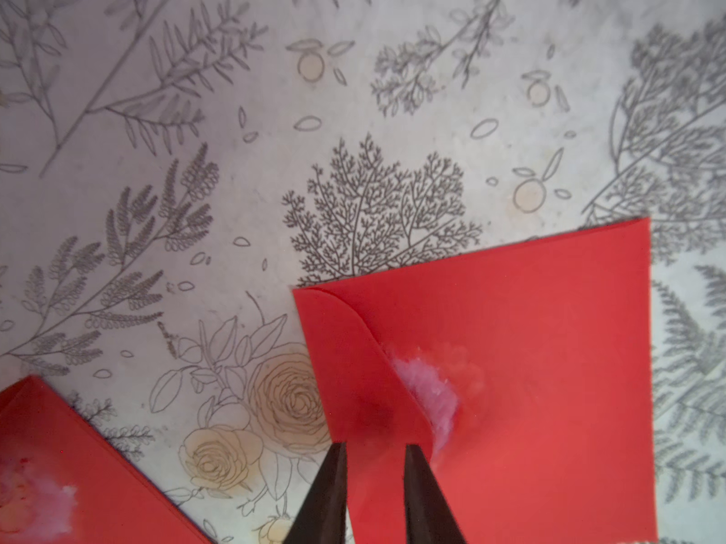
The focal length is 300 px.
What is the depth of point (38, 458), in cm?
11.6
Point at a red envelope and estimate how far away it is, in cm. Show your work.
Pixel: (525, 322)
Edges: (336, 441), (650, 379)
Span in pixels = √((650 - 336)² + (441 - 379)²) = 320 px
True span ≈ 10.7 cm
Depth = focal length · true span / span in pixels = 300 · 10.7 / 320 = 10.0 cm
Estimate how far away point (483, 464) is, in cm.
10.8
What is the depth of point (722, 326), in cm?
9.4
